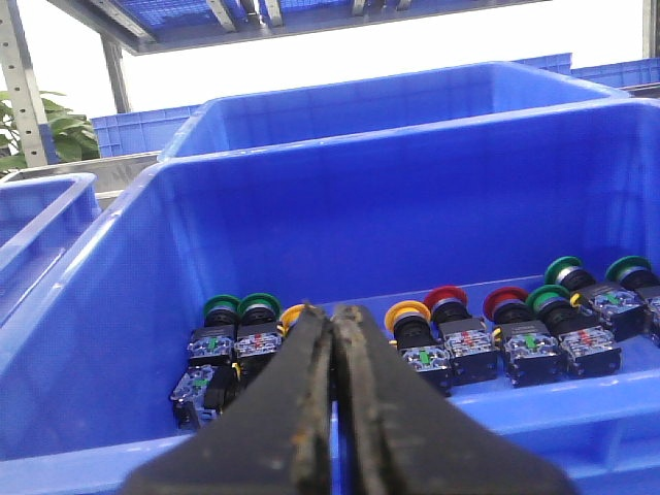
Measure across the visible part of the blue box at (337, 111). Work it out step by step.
Real span ~ 42.7 cm
Edge pixels: (176, 133), (576, 80)
Span in pixels = sqrt((576 - 176)**2 + (133 - 80)**2) = 403 px
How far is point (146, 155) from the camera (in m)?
1.060
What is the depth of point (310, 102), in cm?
72.7
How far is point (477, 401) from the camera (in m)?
0.151
